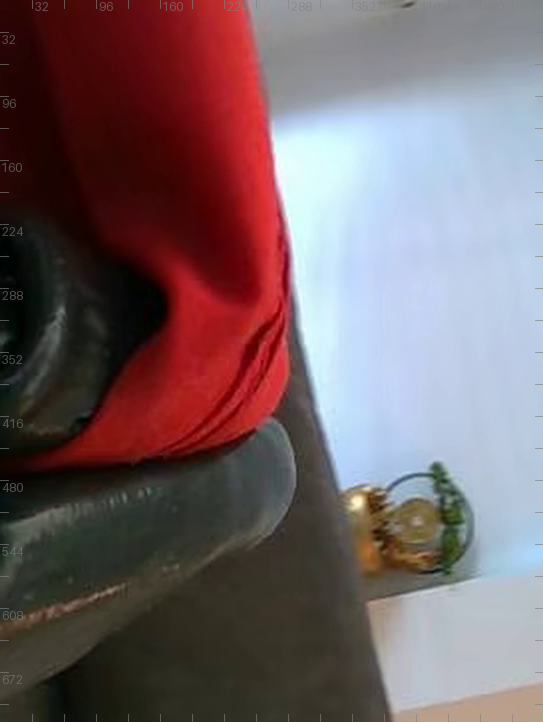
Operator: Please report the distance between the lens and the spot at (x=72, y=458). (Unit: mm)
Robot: Around 61 mm
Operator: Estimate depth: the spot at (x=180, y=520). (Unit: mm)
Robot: Around 65 mm
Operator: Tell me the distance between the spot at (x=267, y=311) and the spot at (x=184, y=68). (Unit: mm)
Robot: Around 20 mm
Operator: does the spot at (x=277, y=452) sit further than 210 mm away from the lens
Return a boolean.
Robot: False
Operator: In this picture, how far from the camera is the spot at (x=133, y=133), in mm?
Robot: Around 61 mm
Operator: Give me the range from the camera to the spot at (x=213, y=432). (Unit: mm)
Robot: Around 69 mm
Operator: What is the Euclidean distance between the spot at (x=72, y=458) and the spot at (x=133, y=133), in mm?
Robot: Around 25 mm
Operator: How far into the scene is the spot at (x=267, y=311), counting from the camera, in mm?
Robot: Around 64 mm
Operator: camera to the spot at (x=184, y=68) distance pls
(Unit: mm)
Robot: Around 60 mm
